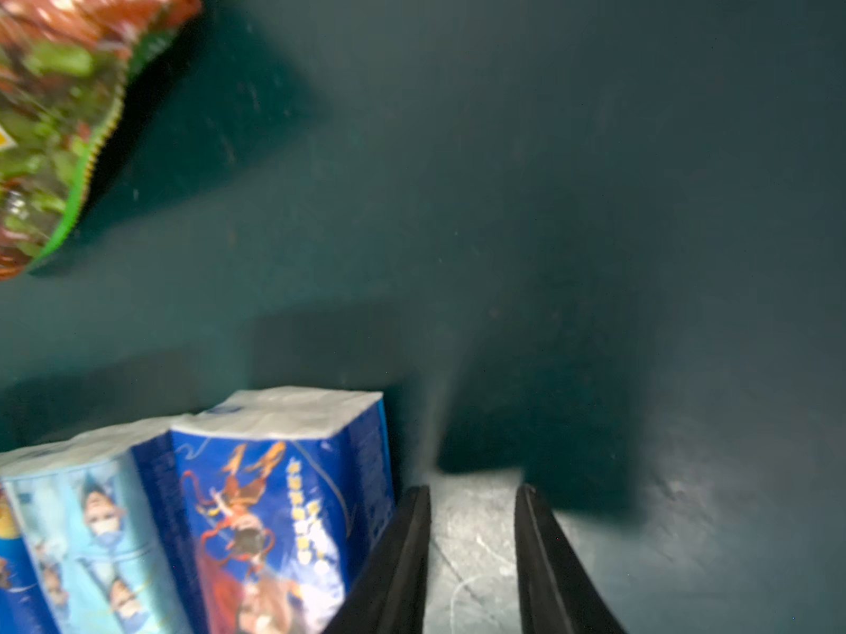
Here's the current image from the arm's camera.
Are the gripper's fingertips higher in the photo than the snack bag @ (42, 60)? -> no
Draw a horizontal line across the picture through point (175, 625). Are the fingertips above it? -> yes
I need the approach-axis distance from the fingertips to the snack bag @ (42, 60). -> 0.036m
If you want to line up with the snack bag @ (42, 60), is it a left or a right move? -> left
